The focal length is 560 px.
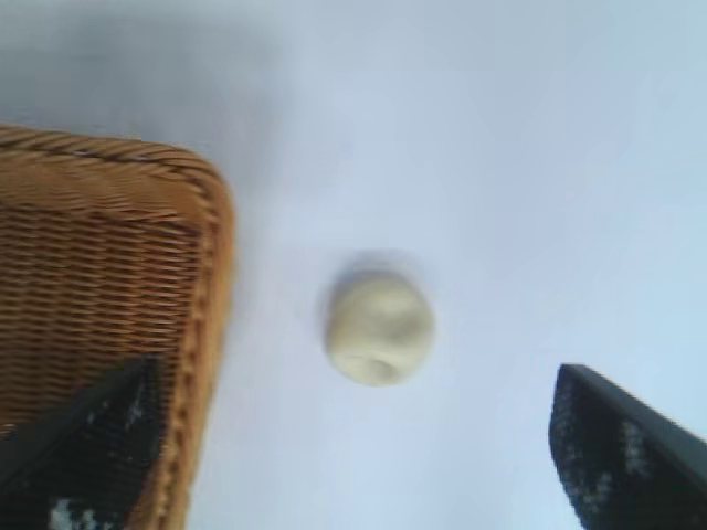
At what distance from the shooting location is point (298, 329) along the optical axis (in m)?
0.34

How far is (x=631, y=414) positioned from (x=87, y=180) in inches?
10.16

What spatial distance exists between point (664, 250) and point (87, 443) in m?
0.32

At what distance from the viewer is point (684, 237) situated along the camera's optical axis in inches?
12.70

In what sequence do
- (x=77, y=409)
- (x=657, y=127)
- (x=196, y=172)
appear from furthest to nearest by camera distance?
(x=657, y=127)
(x=196, y=172)
(x=77, y=409)

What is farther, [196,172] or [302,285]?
[302,285]

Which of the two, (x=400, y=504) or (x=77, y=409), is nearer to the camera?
(x=77, y=409)

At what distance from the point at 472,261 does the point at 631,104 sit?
12.6 cm

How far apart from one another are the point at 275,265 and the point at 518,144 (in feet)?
0.53

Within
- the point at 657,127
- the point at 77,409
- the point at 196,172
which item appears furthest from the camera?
the point at 657,127

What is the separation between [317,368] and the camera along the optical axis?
34.0 cm

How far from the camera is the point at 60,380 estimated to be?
13.08 inches

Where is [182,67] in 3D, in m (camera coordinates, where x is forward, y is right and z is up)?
(0.338, -0.104, 0.115)

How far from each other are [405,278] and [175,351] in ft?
0.46

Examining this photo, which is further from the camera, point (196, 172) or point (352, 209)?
point (352, 209)

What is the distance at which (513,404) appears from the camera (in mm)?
332

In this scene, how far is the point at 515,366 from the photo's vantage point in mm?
331

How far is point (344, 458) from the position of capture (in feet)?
1.12

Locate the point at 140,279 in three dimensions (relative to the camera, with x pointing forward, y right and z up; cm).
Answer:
(32.7, -12.5, -1.2)

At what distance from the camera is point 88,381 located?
0.33 meters

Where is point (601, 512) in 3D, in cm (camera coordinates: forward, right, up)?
(10.1, 4.4, -4.5)

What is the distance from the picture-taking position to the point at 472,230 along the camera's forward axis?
32.8 cm

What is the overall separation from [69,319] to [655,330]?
13.42 inches
